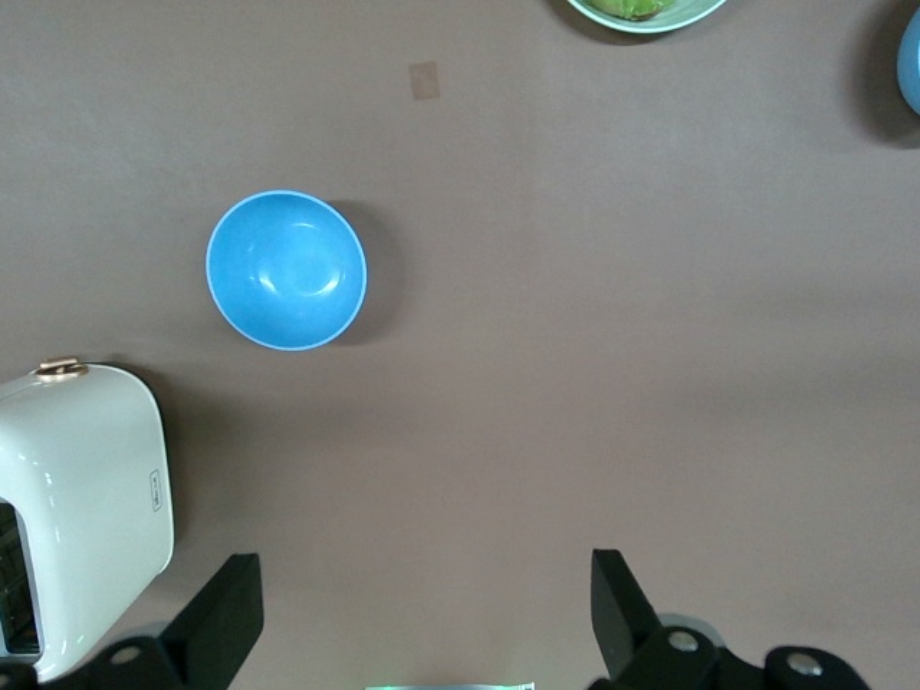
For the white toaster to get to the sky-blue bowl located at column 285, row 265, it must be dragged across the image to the right.
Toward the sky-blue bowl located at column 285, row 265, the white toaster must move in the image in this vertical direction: up.
